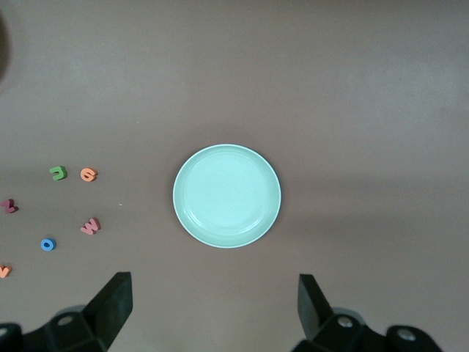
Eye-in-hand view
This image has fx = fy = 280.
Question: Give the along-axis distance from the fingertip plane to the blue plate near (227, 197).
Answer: approximately 37.7cm

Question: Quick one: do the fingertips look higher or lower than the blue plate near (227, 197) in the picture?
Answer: lower

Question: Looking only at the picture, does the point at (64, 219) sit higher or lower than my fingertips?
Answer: higher

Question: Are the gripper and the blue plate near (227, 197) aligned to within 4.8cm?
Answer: yes

